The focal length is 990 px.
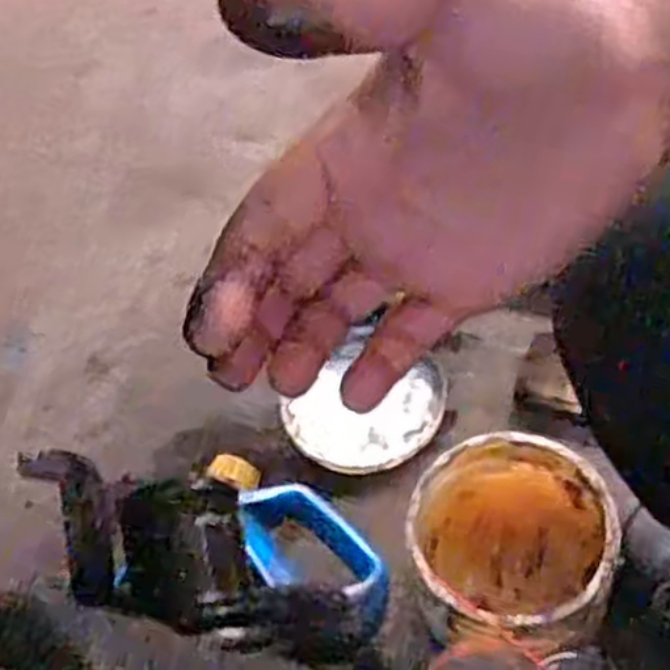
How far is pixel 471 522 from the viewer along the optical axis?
2.632 feet

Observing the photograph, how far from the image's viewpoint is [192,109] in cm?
122.7

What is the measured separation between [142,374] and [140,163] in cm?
30.9

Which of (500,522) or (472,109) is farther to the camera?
(500,522)

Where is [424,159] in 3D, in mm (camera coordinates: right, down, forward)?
(27, -53, 298)

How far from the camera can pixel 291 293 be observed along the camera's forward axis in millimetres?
310

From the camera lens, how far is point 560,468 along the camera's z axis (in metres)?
0.769

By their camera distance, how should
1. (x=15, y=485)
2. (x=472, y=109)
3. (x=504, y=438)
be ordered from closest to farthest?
(x=472, y=109), (x=504, y=438), (x=15, y=485)

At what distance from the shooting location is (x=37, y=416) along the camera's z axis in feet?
3.252

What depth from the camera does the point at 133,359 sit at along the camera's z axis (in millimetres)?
1008

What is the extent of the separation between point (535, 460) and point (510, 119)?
516 mm

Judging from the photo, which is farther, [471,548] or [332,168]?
[471,548]

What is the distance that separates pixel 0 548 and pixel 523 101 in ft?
2.412

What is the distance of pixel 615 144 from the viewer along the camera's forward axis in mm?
305

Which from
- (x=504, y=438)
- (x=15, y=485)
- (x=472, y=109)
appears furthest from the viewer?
(x=15, y=485)

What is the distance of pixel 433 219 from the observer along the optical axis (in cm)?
30.7

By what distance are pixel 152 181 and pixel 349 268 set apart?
3.037ft

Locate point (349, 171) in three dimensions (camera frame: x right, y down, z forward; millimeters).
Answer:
(4, -49, 295)

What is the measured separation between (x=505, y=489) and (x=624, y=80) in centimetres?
53.8

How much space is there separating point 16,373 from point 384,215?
0.796 metres

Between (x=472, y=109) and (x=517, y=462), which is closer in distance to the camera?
(x=472, y=109)

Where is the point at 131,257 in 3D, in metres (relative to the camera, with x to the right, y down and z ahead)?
(-0.230, -0.087, 1.132)

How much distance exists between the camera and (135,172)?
3.901ft
